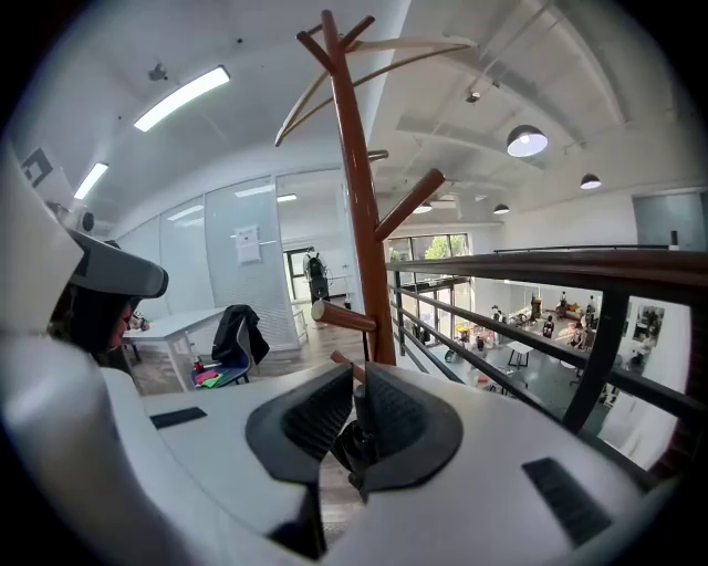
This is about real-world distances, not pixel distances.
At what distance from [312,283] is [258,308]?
1.484 metres

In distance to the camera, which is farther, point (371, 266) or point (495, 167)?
point (495, 167)

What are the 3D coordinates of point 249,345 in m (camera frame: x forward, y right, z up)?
(1.015, -0.747, -0.448)

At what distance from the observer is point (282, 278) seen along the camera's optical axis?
202.5 centimetres

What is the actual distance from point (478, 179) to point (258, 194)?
17.102 ft

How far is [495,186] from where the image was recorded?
354.1cm

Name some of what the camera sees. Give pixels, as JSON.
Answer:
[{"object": "umbrella", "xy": [355, 444]}]

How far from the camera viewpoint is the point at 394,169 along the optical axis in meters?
3.499

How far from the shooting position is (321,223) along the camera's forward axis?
13.169ft

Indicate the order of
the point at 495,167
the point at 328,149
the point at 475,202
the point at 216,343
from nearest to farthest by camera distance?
the point at 216,343 < the point at 328,149 < the point at 495,167 < the point at 475,202

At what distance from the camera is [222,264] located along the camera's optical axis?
192.2cm

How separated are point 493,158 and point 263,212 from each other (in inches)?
191.62

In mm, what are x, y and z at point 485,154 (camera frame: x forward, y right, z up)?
(2625, 2860, 2833)

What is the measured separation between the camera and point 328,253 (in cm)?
418.2

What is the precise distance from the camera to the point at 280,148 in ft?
5.953

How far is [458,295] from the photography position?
5.282 meters

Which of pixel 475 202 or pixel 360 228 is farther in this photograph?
pixel 475 202

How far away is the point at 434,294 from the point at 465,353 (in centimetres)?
511.9
